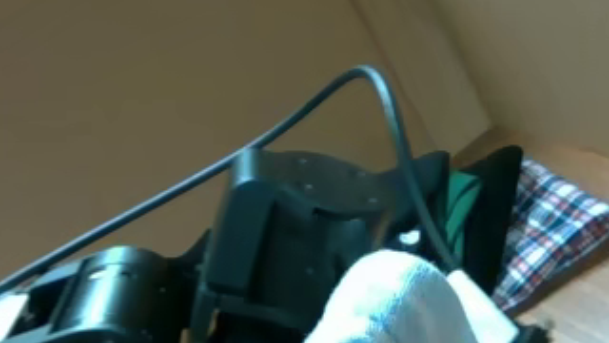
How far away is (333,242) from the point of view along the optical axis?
247mm

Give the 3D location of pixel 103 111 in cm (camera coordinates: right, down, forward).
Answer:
(-28.0, -8.3, 87.9)

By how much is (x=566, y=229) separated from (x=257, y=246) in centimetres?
54.4

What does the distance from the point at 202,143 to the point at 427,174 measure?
349 millimetres

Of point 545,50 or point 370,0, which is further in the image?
point 370,0

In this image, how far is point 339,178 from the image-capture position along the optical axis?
27.2 centimetres

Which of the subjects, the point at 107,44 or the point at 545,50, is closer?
the point at 545,50

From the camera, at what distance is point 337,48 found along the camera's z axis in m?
0.948

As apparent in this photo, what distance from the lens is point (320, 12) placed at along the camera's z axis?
3.041 ft

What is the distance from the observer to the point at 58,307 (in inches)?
10.48

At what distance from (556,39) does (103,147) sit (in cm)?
62.4

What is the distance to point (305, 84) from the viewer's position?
3.112 ft

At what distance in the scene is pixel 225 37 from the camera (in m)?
0.900

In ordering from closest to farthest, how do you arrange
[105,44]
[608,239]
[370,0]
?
1. [608,239]
2. [105,44]
3. [370,0]

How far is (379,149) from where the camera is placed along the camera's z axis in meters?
0.991

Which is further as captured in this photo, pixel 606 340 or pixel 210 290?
pixel 606 340

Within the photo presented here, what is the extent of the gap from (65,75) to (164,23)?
5.94 inches

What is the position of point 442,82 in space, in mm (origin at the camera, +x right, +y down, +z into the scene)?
(226, -144, 1005)

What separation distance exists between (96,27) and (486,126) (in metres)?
0.634

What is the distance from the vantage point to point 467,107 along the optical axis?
1028 mm

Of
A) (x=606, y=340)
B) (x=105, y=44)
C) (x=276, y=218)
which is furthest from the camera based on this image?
(x=105, y=44)

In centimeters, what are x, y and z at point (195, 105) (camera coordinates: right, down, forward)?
(-15.8, -9.5, 91.3)

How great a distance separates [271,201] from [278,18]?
27.87 inches
